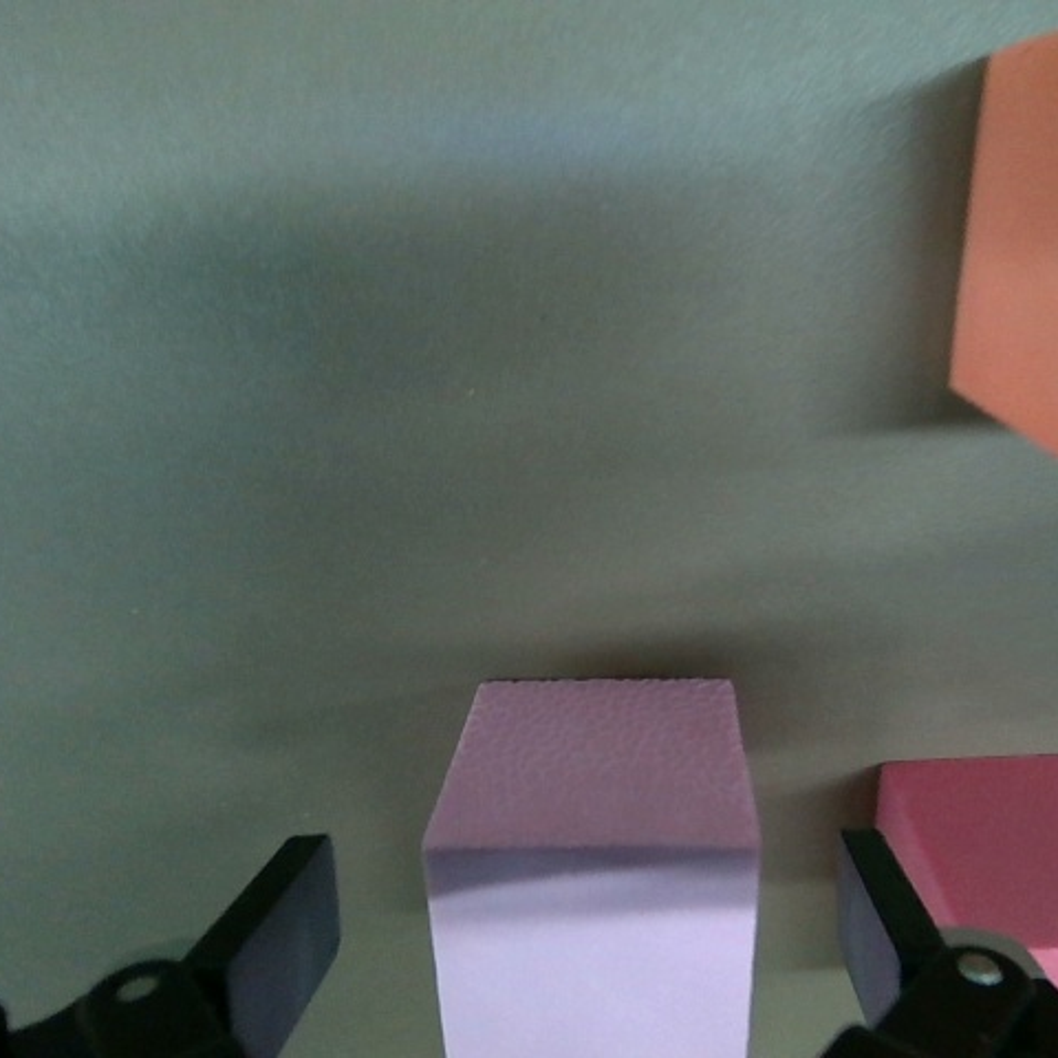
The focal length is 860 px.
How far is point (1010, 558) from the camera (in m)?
0.191
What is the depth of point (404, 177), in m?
0.162
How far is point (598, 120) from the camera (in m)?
0.158
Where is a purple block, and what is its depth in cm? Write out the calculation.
Pixel: (589, 862)
Endpoints: (426, 869), (759, 869)
Span in pixels = 759 − 426 = 333 px
Physical span ≈ 5.6 cm
Depth = focal length × physical span / span in pixels = 860 × 5.6 / 333 = 14.5 cm
